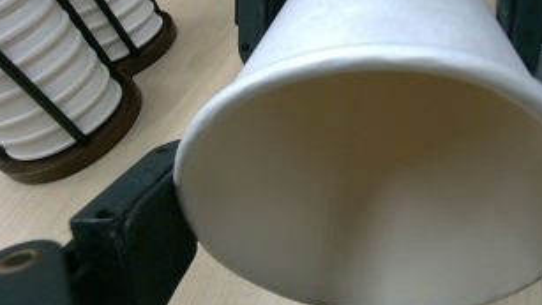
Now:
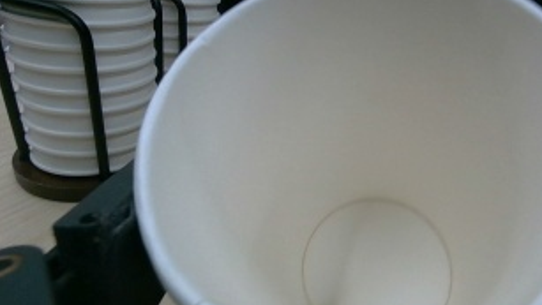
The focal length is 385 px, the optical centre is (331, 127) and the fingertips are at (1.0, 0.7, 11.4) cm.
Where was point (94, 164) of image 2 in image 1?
[66, 135]
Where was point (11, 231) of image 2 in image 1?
[30, 222]
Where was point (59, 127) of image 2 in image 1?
[6, 116]
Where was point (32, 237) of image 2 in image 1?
[48, 220]
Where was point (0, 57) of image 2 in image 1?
out of view
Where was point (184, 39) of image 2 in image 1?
out of view
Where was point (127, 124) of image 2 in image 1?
[70, 83]
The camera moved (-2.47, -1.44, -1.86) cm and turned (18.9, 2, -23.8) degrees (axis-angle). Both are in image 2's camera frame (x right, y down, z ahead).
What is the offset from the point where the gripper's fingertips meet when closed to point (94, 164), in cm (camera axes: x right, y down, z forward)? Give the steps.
Same point in image 1: (66, 135)
Lens distortion: small
Corrected for the turn = (66, 135) rotated by (-18.9, -2, 23.8) degrees = (36, 147)
Disparity in x = 36 − 94 = -58 px
Pixels from centre = 36 − 331 = -295 px
Depth = (focal length × move right − pixels from centre × move ahead) ÷ disparity = (385 × (-2.47) − (-295) × (-1.86)) ÷ (-58) = (-950.95 − 548.7) ÷ (-58) = -1499.65 ÷ (-58) = 25.9 cm
Right of the camera ≈ -16.2 cm
Down from the camera ≈ 2.5 cm
From the fingertips = (right, down, depth) − fingertips = (-16.2, 2.5, 25.9) − (1.0, 0.7, 11.4) = (-17.2, 1.8, 14.5) cm
Is that point where the fingertips would close? no
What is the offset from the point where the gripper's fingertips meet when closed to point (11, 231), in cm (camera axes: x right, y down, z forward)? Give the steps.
Same point in image 1: (30, 222)
Lens distortion: small
Corrected for the turn = (30, 222) rotated by (-18.9, -2, 23.8) degrees = (-62, 216)
Disparity in x = -62 − 11 = -73 px
Pixels from centre = -62 − 331 = -393 px
Depth = (focal length × move right − pixels from centre × move ahead) ÷ disparity = (385 × (-2.47) − (-393) × (-1.86)) ÷ (-73) = (-950.95 − 730.98) ÷ (-73) = -1681.93 ÷ (-73) = 23.0 cm
Right of the camera ≈ -19.4 cm
Down from the camera ≈ 6.3 cm
From the fingertips = (right, down, depth) − fingertips = (-19.4, 6.3, 23.0) − (1.0, 0.7, 11.4) = (-20.4, 5.6, 11.6) cm
Is that point where the fingertips would close? no
